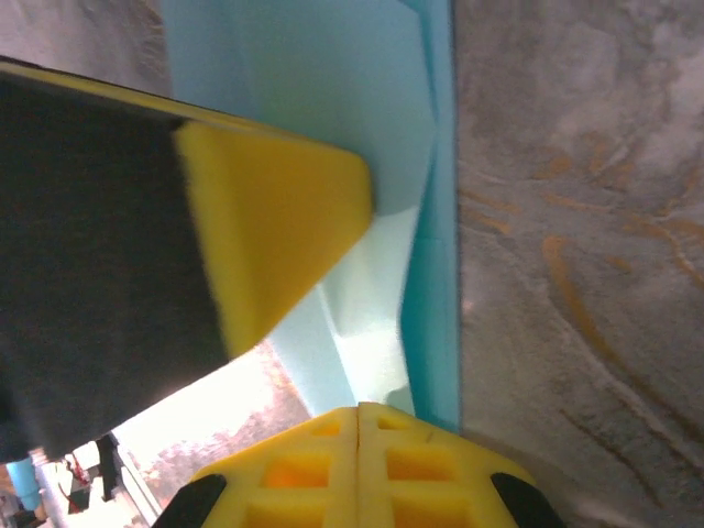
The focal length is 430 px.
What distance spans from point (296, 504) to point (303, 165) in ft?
0.164

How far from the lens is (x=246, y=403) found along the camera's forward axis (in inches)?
5.88

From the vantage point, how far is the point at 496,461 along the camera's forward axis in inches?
2.66

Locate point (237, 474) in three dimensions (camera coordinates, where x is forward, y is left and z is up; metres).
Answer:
(0.064, 0.017, -0.032)

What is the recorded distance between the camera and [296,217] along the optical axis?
2.75 inches

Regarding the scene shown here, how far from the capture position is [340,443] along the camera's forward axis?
73mm

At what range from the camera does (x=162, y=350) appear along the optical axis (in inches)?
2.50

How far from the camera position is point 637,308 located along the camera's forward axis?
2.39 inches

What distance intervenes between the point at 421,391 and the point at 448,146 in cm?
5.1

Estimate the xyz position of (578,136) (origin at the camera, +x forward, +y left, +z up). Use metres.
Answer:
(0.061, -0.032, 0.018)

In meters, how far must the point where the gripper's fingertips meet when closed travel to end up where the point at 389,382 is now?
0.012

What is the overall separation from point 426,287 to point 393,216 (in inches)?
0.61

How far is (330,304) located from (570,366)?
0.179ft

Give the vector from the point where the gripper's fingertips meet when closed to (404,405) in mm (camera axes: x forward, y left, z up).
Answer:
(1, -10, 4)

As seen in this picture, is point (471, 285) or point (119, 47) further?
point (119, 47)

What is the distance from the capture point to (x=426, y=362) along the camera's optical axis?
8.9 centimetres

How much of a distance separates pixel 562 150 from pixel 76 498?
448mm

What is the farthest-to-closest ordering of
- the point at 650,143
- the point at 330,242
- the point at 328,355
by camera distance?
the point at 328,355 > the point at 330,242 > the point at 650,143

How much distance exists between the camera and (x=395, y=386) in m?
0.095

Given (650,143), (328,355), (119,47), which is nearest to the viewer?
(650,143)

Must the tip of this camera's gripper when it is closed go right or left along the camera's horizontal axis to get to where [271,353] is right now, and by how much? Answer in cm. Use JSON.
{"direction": "left", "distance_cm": 2.6}

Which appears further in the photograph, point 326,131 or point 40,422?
point 326,131

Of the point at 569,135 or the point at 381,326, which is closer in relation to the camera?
the point at 569,135

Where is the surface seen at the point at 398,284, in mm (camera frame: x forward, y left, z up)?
(89, -9, -4)

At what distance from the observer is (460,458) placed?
0.068 meters

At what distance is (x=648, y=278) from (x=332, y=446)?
55 mm

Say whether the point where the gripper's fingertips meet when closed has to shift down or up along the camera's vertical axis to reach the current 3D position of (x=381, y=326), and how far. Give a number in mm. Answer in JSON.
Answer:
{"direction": "up", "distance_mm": 22}
